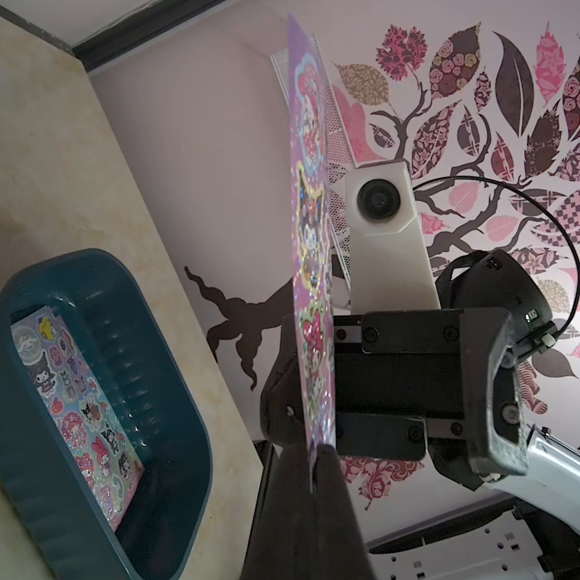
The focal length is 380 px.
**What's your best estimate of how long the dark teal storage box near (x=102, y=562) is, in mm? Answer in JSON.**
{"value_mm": 235}

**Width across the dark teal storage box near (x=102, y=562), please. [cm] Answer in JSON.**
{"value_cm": 16.8}

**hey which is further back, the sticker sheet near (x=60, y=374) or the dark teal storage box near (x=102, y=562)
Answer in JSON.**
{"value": "sticker sheet"}

